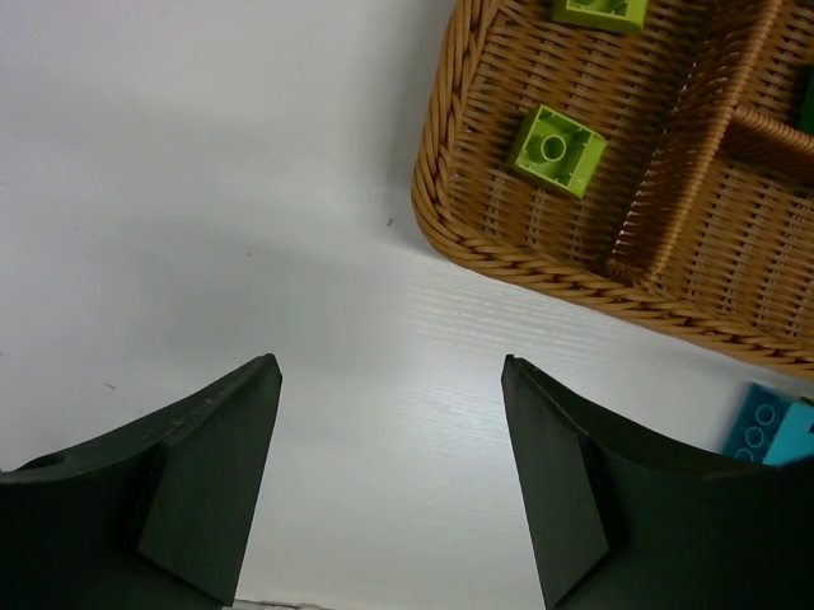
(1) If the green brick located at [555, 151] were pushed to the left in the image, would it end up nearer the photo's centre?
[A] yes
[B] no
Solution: [A] yes
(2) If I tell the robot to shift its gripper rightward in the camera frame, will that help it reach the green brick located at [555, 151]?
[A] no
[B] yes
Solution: [B] yes
